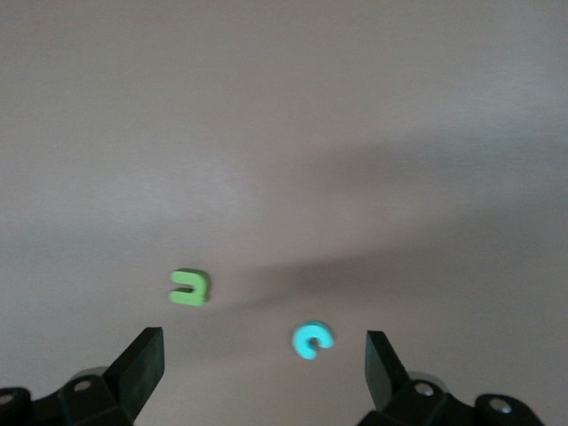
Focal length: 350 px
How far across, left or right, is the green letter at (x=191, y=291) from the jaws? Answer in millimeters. 59 to the left
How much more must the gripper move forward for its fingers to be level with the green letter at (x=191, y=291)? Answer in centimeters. 8.5
